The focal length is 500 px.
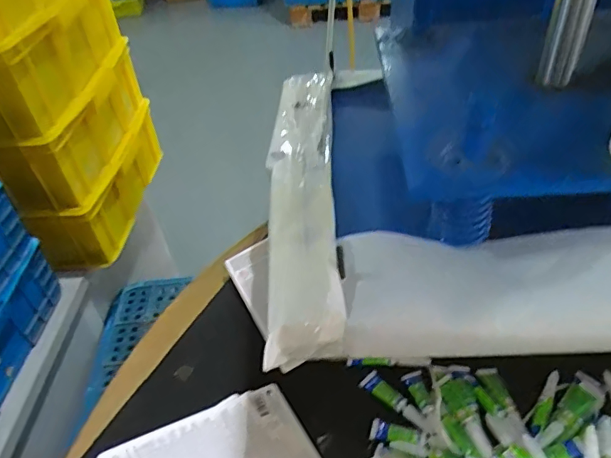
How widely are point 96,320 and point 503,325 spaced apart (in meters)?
0.823

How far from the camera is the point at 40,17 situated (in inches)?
28.05

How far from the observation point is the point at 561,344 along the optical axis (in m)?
0.362

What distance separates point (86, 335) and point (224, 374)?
1.772 feet

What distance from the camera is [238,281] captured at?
595mm

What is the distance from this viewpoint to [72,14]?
808 millimetres

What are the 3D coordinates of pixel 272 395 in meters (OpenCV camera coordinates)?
(-0.032, 0.163, 0.491)

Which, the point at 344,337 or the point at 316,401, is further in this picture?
the point at 316,401

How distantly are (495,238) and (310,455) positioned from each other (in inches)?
9.72

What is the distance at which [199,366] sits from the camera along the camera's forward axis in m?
0.526

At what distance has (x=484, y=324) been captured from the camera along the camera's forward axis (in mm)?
364

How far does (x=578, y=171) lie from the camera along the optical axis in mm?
360

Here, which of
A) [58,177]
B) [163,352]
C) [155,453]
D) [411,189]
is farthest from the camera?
[58,177]

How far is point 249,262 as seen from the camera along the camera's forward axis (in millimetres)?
608

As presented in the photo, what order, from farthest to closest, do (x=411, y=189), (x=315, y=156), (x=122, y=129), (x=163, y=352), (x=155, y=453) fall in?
(x=122, y=129)
(x=163, y=352)
(x=315, y=156)
(x=155, y=453)
(x=411, y=189)

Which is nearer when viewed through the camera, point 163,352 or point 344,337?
point 344,337

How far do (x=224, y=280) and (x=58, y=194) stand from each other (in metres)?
0.398

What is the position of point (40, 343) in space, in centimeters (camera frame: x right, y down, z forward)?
(-43.1, 18.6, 81.4)

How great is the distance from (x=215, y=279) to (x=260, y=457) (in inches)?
9.41

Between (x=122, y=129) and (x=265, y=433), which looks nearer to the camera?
(x=265, y=433)

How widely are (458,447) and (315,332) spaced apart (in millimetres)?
177

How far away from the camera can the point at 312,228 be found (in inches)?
16.65

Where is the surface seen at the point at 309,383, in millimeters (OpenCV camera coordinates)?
(4, 157, 510)
